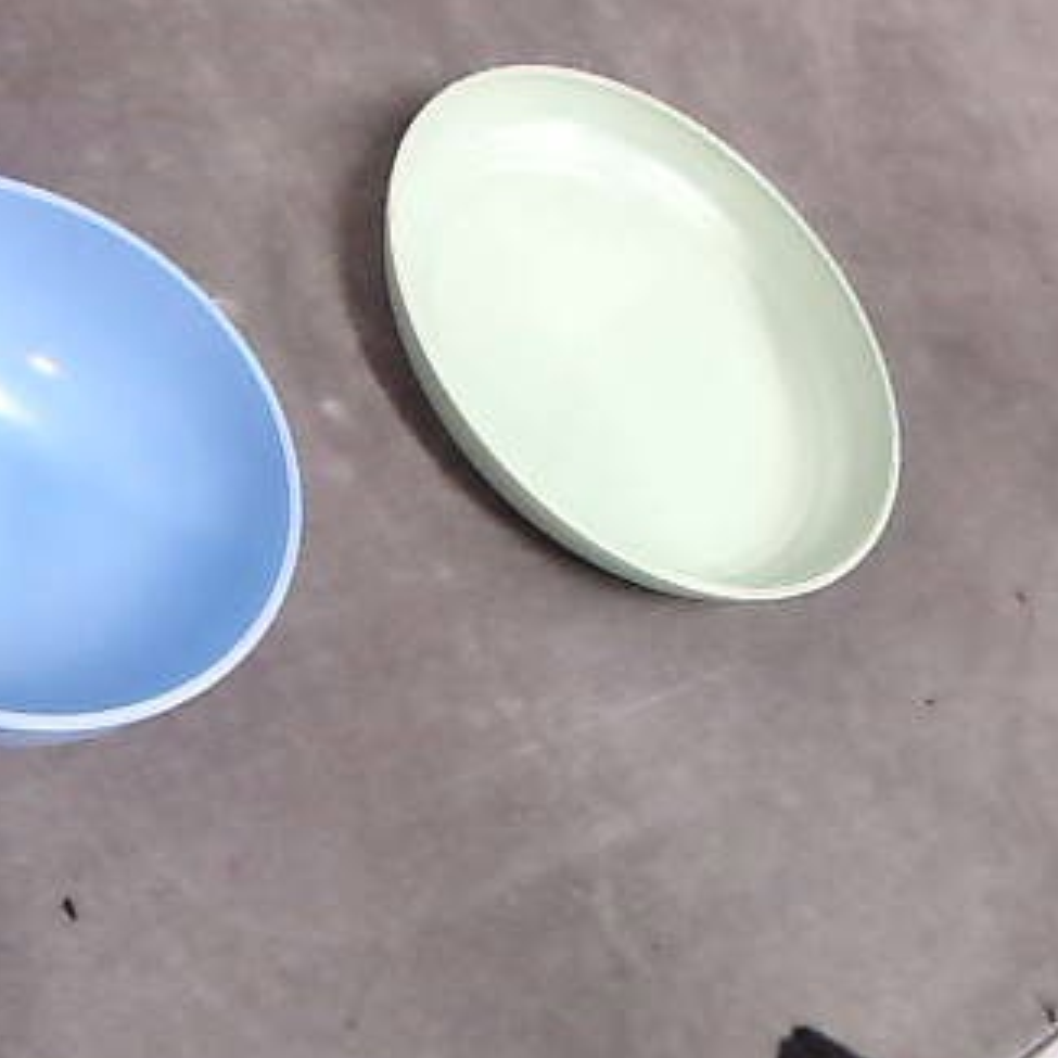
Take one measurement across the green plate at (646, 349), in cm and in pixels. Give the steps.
Real size: about 19.9 cm
Edges: (418, 120), (857, 559)
Size in pixels = sqrt((857 - 418)^2 + (559 - 120)^2) = 621 px
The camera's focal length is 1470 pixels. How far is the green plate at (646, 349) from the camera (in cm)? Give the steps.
Distance = focal length * real size / size in pixels = 1470 * 19.9 / 621 = 47.1 cm
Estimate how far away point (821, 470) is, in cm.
51.3
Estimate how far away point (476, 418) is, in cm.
42.6
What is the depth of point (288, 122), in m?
0.473
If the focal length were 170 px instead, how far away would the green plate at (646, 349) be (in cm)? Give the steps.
Distance = focal length * real size / size in pixels = 170 * 19.9 / 621 = 5.4 cm
